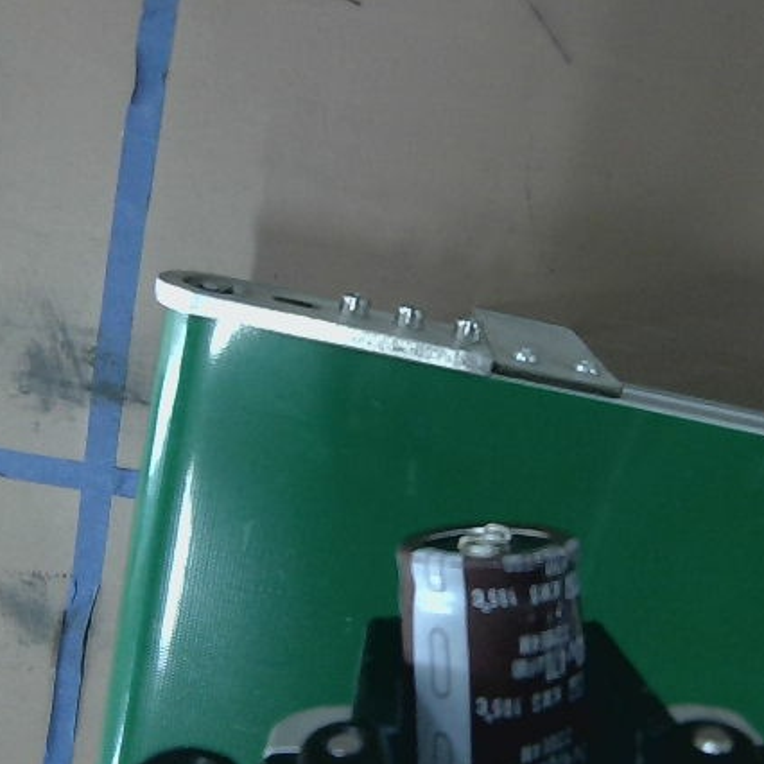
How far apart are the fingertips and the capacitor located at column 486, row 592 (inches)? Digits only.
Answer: 2
